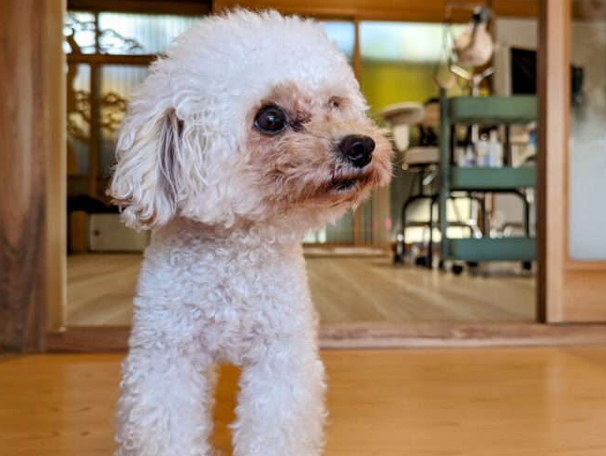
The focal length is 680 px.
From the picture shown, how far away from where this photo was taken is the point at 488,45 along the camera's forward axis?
4.28 metres

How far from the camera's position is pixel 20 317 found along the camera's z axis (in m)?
1.91

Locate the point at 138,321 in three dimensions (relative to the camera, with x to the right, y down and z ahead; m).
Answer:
(-0.19, 0.11, 0.82)

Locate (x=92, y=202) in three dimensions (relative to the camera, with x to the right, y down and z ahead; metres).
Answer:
(-1.54, -0.19, 5.10)

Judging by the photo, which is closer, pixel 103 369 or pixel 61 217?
pixel 103 369

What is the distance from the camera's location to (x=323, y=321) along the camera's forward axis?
2189mm

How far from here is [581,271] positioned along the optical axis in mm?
2005

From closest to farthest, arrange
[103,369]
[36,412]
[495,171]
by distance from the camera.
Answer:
[36,412], [103,369], [495,171]

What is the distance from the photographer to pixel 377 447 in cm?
113

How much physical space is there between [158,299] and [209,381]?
216 millimetres

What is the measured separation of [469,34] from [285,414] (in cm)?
390

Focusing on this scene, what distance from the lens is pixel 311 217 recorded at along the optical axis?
0.84 m

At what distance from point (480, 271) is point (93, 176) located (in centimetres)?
309

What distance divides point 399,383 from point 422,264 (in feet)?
11.1

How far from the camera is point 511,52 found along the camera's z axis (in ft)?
14.6

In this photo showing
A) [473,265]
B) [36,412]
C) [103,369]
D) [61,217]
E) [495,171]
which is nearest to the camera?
[36,412]

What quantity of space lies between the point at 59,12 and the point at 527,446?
69.3 inches

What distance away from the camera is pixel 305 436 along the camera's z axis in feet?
2.67

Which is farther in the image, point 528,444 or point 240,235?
point 528,444

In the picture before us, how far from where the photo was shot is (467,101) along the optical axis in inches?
148

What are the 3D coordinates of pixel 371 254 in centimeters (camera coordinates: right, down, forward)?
(65, 25, 631)

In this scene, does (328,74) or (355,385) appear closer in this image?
(328,74)

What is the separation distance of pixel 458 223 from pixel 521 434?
12.6 feet
